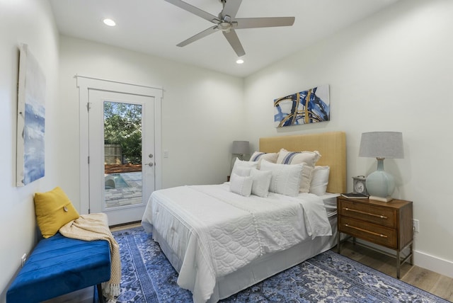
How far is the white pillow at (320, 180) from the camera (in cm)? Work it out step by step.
Edges: (323, 165), (317, 195)
Real size ≈ 40.1 cm
Size in the image = √((323 − 317)² + (195 − 165)²) = 31 px
Focal length ≈ 210 px
Distance from the camera = focal length × real size / size in the image = 210 × 40.1 / 31 = 271.6 cm
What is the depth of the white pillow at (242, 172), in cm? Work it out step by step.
Edges: (233, 169), (250, 172)
Real size ≈ 22.8 cm
Size in the image = √((250 − 233)² + (172 − 169)²) = 17 px
Distance from the camera = focal length × real size / size in the image = 210 × 22.8 / 17 = 281.6 cm
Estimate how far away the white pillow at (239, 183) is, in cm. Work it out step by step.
Edges: (230, 182), (252, 187)
Real size ≈ 27.6 cm
Size in the image = √((252 − 230)² + (187 − 182)²) = 23 px
Distance from the camera = focal length × real size / size in the image = 210 × 27.6 / 23 = 252.0 cm
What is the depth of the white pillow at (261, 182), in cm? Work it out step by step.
Edges: (260, 170), (260, 197)
Real size ≈ 32.7 cm
Size in the image = 197 − 170 = 27 px
Distance from the camera = focal length × real size / size in the image = 210 × 32.7 / 27 = 254.3 cm
